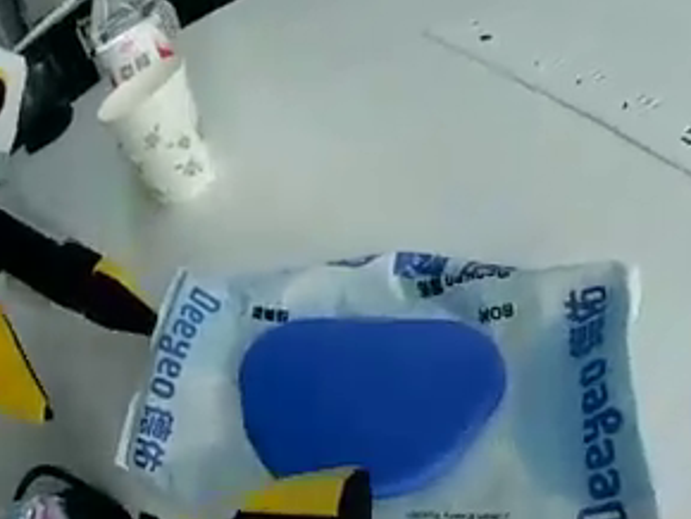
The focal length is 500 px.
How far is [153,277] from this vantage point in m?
0.315

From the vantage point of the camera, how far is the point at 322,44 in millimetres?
476

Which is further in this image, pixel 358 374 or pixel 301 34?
pixel 301 34

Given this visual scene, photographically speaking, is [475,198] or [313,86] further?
[313,86]

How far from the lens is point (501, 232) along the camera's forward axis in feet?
0.780

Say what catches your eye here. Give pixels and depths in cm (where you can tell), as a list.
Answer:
- white power strip (604,101): 28.1 cm
- plastic bottle (127,29)
- white paper cup (167,129): 30.7 cm

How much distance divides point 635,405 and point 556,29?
347mm

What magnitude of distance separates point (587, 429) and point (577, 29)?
34.8cm

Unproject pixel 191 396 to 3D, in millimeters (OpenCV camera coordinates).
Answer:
(-76, 61, 223)

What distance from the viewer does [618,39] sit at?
0.330 meters

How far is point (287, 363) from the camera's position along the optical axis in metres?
0.212

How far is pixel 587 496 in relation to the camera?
0.129 metres

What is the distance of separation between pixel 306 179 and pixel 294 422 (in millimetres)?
172

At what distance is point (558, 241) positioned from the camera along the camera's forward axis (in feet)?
0.728

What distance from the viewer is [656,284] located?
0.187 meters

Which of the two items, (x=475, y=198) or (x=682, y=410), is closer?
(x=682, y=410)

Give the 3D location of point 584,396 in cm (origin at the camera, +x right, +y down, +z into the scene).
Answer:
(7.6, 4.6, 14.7)

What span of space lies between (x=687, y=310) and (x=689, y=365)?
27 mm
